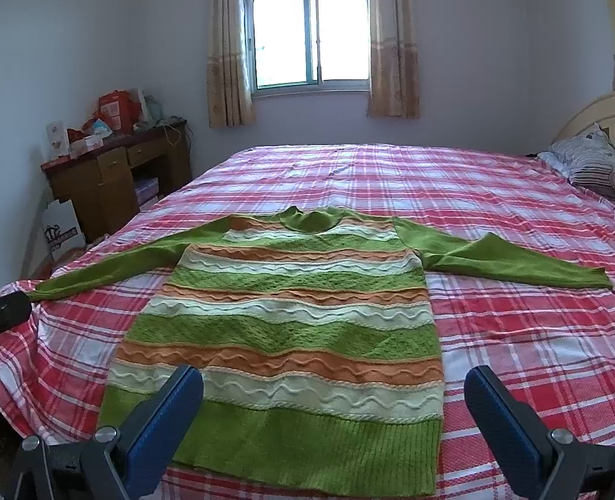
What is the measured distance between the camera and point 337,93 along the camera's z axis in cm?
212.7

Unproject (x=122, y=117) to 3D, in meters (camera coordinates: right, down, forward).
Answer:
(-1.428, -1.031, 1.932)

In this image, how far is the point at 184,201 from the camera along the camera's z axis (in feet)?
2.764

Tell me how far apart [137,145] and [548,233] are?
2234 millimetres

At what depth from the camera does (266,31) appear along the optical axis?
6.712ft

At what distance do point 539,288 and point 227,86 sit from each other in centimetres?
240.3

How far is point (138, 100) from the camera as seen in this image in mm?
2066

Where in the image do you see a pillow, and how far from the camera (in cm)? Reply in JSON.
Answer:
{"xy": [590, 171], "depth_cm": 81.8}

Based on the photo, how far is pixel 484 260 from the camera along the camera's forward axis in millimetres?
457

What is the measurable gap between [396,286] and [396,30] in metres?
2.142

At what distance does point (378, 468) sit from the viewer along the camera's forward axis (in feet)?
0.686

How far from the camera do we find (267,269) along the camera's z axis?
48.4cm

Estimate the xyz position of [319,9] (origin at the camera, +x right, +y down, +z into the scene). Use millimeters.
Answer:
(48, -1886, 1907)

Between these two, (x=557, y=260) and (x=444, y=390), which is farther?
(x=557, y=260)

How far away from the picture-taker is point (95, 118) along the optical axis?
1.793 meters

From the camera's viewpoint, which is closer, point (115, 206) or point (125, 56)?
point (115, 206)

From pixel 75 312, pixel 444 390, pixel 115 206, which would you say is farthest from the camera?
pixel 115 206

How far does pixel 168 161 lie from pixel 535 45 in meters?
2.959
